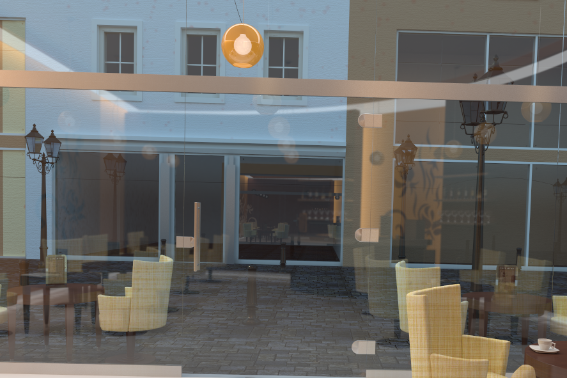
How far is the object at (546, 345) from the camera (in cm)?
341.5
